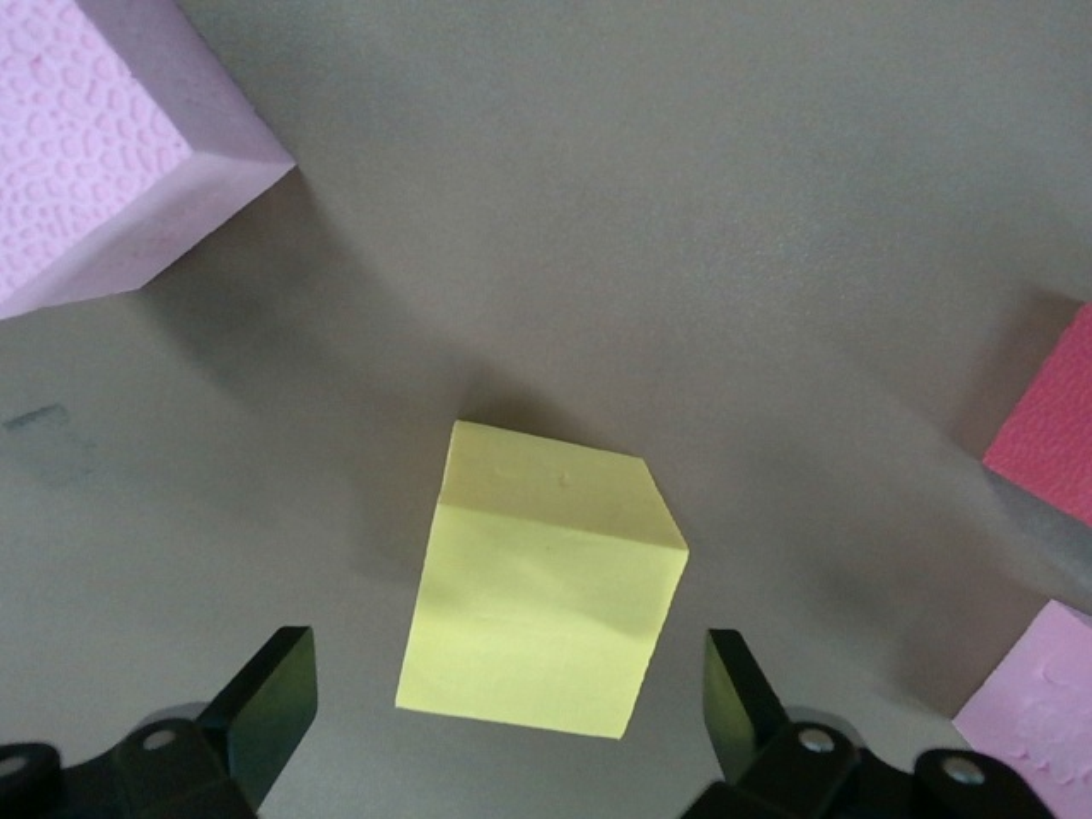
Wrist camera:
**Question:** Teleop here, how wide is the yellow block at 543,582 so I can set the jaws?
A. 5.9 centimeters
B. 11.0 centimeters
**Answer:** A.

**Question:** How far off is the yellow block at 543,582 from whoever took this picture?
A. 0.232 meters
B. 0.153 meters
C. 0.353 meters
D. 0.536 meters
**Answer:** B.

